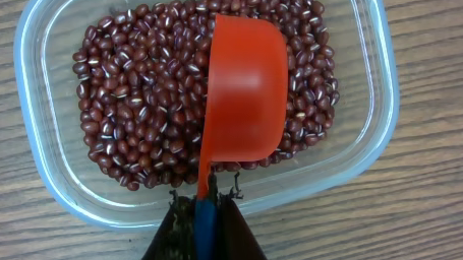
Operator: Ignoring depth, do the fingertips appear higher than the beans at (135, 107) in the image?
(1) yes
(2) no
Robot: 2
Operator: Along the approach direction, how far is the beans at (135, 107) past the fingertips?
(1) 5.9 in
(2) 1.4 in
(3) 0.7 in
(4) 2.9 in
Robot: 4
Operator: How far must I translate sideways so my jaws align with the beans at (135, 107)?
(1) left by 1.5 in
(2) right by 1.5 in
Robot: 1
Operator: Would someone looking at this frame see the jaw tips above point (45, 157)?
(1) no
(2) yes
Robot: 1
